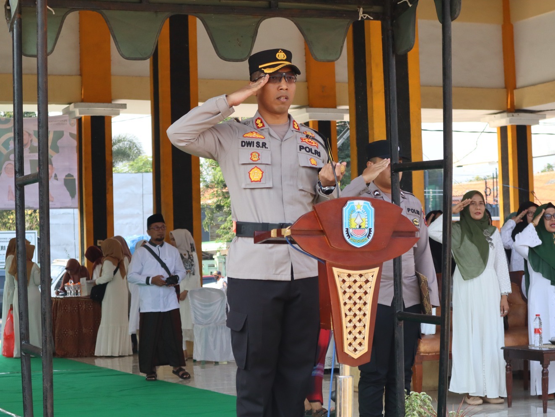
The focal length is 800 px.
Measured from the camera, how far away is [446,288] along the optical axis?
330 centimetres

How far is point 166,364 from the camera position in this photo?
8.15 metres

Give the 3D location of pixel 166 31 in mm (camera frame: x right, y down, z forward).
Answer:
(-1605, -2545, 11481)

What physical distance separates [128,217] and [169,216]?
18876mm

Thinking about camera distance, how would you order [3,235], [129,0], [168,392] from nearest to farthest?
[129,0]
[168,392]
[3,235]

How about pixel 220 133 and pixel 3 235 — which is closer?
pixel 220 133

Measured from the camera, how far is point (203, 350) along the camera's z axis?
9521 mm

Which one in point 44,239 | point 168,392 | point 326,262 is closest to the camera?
point 326,262

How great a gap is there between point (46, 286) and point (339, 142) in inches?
1235

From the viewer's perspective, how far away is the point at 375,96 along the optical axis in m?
7.20

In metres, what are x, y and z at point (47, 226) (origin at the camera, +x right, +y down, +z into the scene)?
(-0.85, 0.07, 2.96)

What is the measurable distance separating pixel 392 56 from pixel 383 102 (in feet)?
10.9

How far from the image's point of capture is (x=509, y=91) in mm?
13662

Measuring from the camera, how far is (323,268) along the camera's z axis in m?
2.70

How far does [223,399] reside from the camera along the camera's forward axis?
6862 millimetres

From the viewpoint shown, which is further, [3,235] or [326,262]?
[3,235]

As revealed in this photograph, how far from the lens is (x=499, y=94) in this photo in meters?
13.7

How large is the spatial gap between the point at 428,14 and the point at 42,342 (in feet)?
35.6

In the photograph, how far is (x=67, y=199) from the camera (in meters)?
12.3

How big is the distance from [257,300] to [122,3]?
1.67 m

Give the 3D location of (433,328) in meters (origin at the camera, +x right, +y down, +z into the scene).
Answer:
(1.33, 1.02, 6.76)

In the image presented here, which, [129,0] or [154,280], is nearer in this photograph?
[129,0]

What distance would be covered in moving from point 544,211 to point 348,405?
5.36 meters
